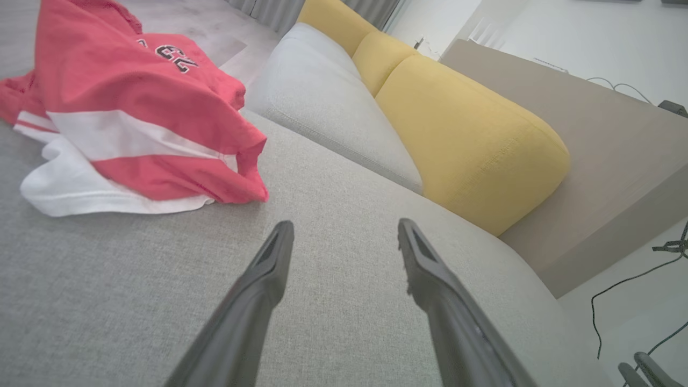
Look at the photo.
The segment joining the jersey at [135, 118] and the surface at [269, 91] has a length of five hundred eighteen millimetres.
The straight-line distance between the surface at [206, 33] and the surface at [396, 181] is one thousand seven hundred ninety-one millimetres.
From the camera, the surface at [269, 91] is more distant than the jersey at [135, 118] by four hundred eighty-one millimetres.
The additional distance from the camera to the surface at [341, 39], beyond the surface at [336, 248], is two thousand one hundred seventy-two millimetres.
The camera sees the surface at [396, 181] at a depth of seven hundred seventy-two millimetres.
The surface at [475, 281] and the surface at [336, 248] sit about two hundred sixty-seven millimetres from each other.
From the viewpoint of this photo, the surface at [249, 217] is two hundred sixty-three millimetres away.
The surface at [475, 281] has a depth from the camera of four hundred twenty millimetres.
